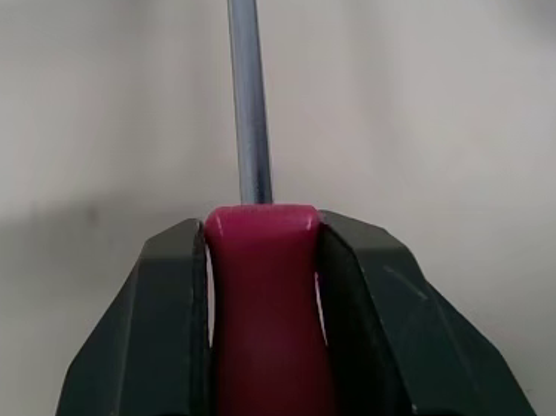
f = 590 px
(1) Please estimate how far the screwdriver at column 271, row 357 lies from point column 388, row 171.
[1] 6 centimeters [2] 4 centimeters
Solution: [1] 6 centimeters
(2) Please estimate how far point column 162, row 361 lies from point column 443, row 156.
[1] 9 centimeters [2] 3 centimeters [3] 5 centimeters [4] 15 centimeters
Solution: [1] 9 centimeters
(3) Please estimate how far point column 382, row 262 lies from point column 367, row 137.
[1] 4 centimeters [2] 6 centimeters [3] 8 centimeters [4] 3 centimeters
Solution: [2] 6 centimeters
(4) Please estimate how far point column 415, row 373 lies from point column 540, row 131.
[1] 2 centimeters [2] 1 centimeter [3] 9 centimeters [4] 5 centimeters
Solution: [3] 9 centimeters
(5) i need the depth for point column 388, row 171
[1] 8 centimeters [2] 13 centimeters [3] 36 centimeters [4] 22 centimeters
Solution: [2] 13 centimeters
(6) Tell me how far into the scene the screwdriver at column 271, row 357 sits, measured from the camera.
[1] 6 centimeters [2] 8 centimeters [3] 12 centimeters
Solution: [2] 8 centimeters
(7) Compute the depth of point column 367, row 137 in camera coordinates.
[1] 13 centimeters [2] 27 centimeters
Solution: [1] 13 centimeters
(8) Find the depth of point column 540, row 131.
[1] 6 centimeters [2] 9 centimeters [3] 13 centimeters [4] 19 centimeters
Solution: [3] 13 centimeters
